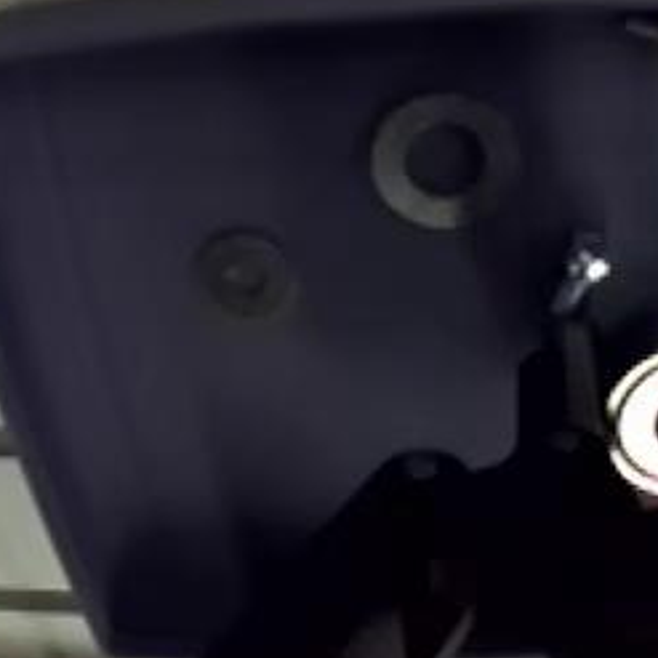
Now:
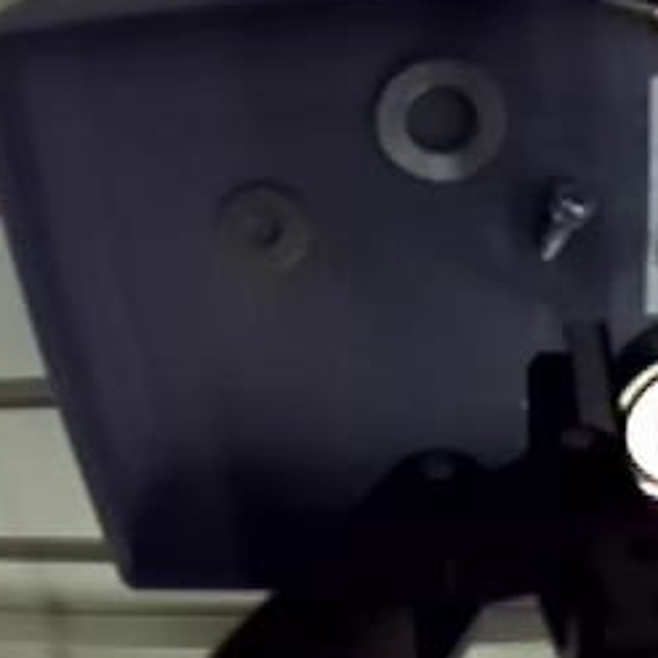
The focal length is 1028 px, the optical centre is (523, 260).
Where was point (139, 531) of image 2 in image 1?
[118, 588]
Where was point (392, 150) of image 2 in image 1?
[389, 194]
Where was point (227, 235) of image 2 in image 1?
[209, 284]
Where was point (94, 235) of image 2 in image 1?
[63, 283]
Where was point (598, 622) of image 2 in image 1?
on the gripper
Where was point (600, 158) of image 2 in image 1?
[622, 203]
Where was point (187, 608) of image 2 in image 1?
out of view
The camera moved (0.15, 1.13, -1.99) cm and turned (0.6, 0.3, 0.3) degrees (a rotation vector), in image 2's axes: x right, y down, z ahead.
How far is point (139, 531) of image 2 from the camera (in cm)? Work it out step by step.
Same point in image 1: (118, 588)
Lens distortion: too large to triangulate
Depth ~ 20.7 cm
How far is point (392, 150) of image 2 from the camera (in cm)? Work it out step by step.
Same point in image 1: (389, 194)
Lens distortion: small
Without the rotation = (389, 194) rotated by (-0.6, -0.3, -0.3) degrees = (383, 205)
Disparity in y = 205 - 150 = 55 px
Pixels from centre = 205 - 260 = -55 px
Depth = (focal length * move down - pixels from centre * move ahead) / disparity = (1028 * 1.13 - (-55) * (-1.99)) / 55 = (1161.64 - 109.45) / 55 = 1052.19 / 55 = 19.1 cm
